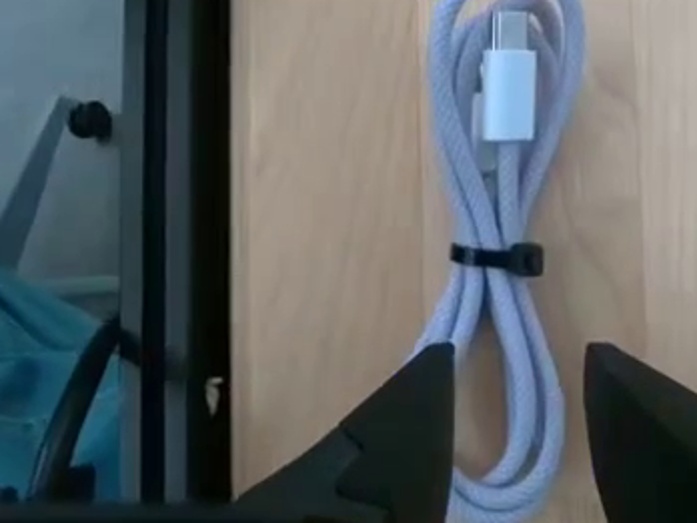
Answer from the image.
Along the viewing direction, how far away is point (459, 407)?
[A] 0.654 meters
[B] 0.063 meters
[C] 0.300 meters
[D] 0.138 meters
[D]

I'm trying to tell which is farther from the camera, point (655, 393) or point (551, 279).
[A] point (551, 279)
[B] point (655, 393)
[A]

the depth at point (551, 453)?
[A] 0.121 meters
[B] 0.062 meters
[A]

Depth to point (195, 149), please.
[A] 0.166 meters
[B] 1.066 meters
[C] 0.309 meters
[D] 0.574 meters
[A]

